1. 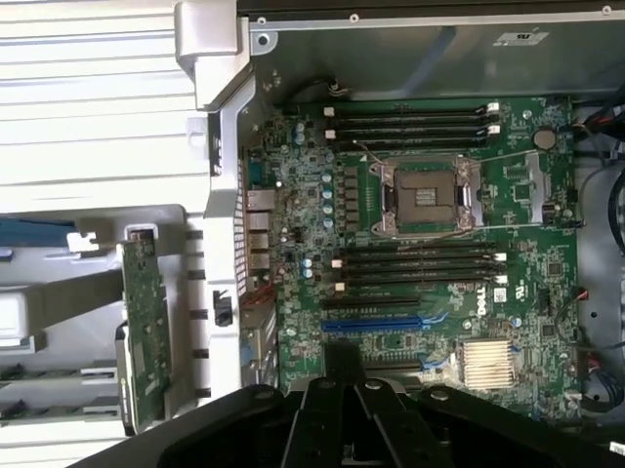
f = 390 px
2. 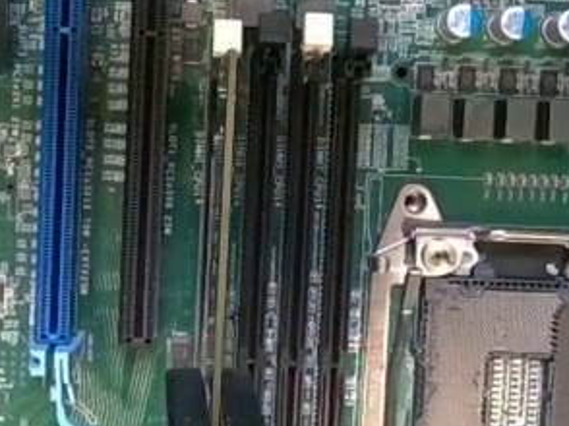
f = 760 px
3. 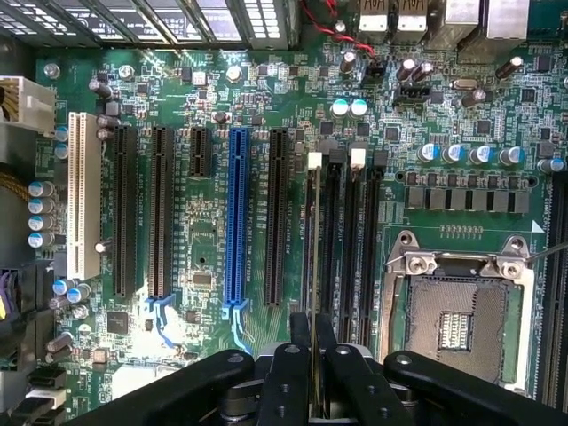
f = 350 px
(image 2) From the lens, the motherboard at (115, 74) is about 18 centimeters away.
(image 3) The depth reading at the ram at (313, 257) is 18 centimeters.
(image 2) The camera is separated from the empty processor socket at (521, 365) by 21 centimeters.
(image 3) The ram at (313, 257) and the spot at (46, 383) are 16 centimeters apart.
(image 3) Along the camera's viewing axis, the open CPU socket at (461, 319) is 18 centimeters out.
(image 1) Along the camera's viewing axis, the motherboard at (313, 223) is 36 centimeters out.
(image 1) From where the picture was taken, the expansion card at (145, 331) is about 32 centimeters away.
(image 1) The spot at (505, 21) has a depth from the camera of 21 centimeters.
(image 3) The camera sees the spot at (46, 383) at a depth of 19 centimeters.
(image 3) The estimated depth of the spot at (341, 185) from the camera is 18 centimeters.
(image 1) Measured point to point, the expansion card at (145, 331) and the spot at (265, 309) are 11 centimeters apart.
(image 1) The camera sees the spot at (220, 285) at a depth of 21 centimeters.
